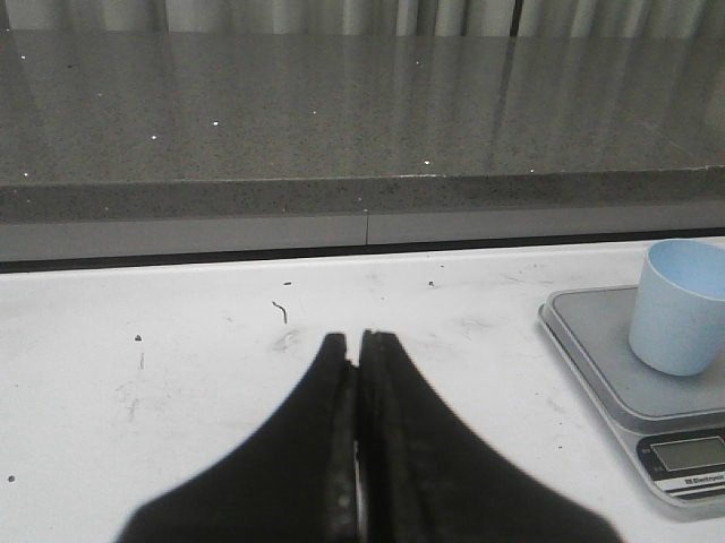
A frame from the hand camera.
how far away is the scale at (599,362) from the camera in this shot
427mm
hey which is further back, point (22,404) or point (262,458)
point (22,404)
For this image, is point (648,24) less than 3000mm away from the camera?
yes
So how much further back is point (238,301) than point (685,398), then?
131mm
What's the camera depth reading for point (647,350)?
418mm
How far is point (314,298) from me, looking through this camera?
541mm
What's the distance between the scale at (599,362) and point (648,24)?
1044mm
